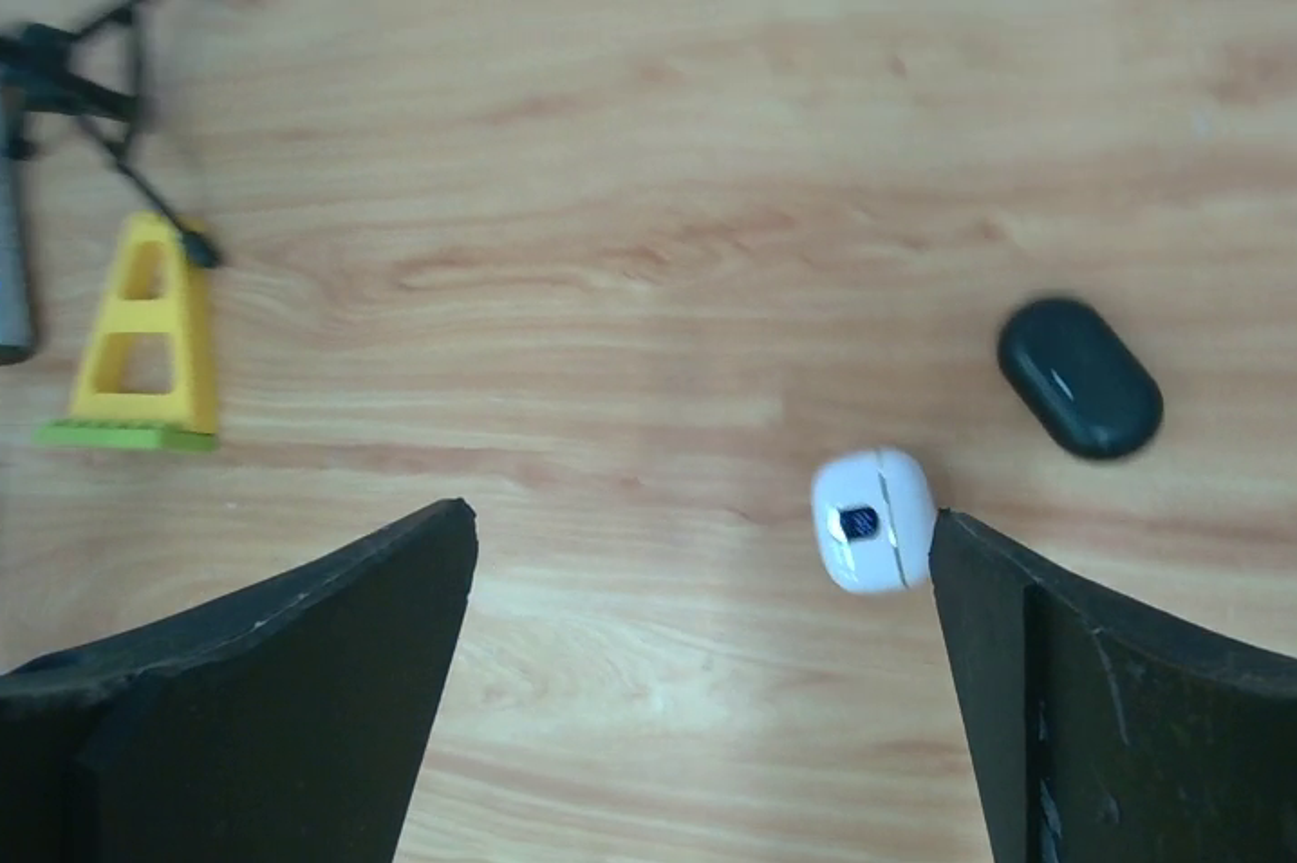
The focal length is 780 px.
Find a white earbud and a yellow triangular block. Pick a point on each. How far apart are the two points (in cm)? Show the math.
White earbud: at (875, 506), depth ≈ 28.6 cm
Yellow triangular block: at (139, 311), depth ≈ 43.1 cm
Offset across the image ≈ 39.7 cm
Depth offset = 43.1 − 28.6 = 14.5 cm
Total distance = √(offset across the image² + depth offset²) = √(39.7² + 14.5²) = 42.3 cm
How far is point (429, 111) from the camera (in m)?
0.401
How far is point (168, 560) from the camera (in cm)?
42.4
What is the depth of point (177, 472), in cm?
42.9
